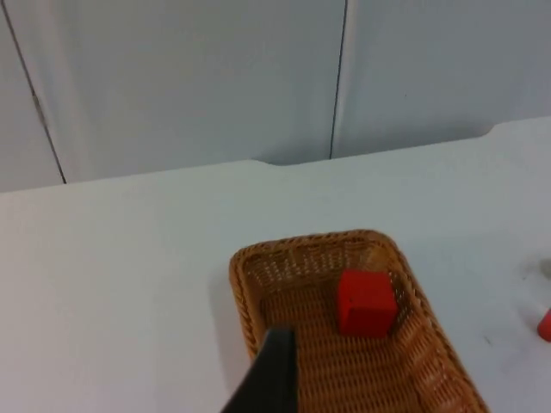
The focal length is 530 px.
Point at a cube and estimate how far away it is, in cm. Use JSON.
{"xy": [366, 301], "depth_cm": 52.9}
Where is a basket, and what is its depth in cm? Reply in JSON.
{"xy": [245, 268], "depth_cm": 56.5}
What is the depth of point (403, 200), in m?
0.748
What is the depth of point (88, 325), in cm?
57.0
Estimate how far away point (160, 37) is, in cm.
62.4
